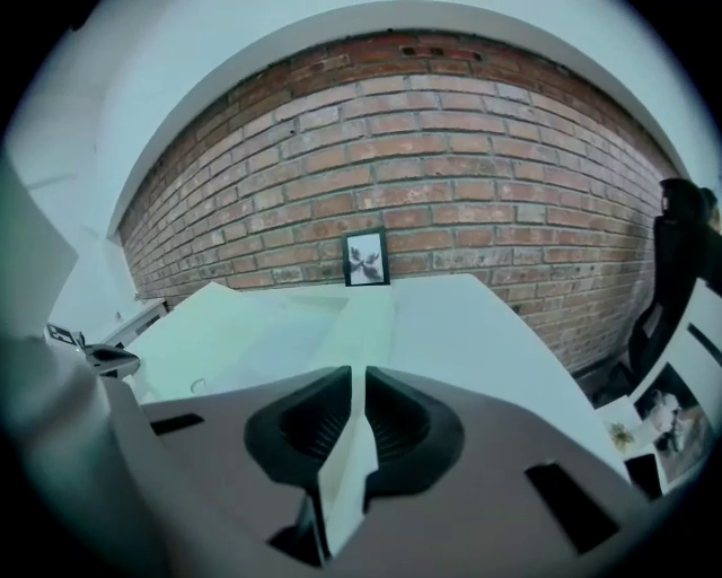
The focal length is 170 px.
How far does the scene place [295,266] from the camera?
1.624ft

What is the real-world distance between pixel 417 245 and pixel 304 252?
315 mm

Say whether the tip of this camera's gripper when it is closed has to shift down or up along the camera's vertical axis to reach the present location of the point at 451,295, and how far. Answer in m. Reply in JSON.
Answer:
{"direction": "up", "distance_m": 0.031}

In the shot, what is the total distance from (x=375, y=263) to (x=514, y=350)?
32.5 cm

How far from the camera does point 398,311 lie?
324 millimetres

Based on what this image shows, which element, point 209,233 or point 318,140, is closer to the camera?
point 318,140

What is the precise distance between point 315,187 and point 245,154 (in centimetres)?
26.8

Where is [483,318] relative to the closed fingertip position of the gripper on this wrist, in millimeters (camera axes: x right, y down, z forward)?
(213, 4, 142)

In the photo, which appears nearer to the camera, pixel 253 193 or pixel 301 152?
pixel 301 152

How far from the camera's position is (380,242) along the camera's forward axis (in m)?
0.41

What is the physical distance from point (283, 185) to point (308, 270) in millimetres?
251

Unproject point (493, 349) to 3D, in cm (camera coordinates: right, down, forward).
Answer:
(18.2, 8.9, 19.2)

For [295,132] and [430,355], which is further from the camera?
[295,132]

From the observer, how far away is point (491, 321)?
0.24m

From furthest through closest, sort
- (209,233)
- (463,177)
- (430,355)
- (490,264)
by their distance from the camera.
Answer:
1. (209,233)
2. (490,264)
3. (463,177)
4. (430,355)

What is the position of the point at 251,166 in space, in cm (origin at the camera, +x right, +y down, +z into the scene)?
(-32.4, -34.9, 39.0)

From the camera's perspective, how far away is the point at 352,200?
39.9cm

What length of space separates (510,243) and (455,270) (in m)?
0.18

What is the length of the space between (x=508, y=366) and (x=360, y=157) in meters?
0.49

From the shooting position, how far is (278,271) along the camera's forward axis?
1.675 ft

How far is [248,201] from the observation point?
43.4 centimetres

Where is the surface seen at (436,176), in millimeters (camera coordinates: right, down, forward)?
(178, -258, 347)

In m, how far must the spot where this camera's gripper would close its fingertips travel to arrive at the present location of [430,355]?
0.15

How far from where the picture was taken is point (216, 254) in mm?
526

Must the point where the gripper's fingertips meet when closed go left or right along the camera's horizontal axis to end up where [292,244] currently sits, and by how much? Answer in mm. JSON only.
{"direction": "left", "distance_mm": 191}

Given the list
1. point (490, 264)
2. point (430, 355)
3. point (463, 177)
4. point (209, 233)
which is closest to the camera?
point (430, 355)

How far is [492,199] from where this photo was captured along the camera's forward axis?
0.34m
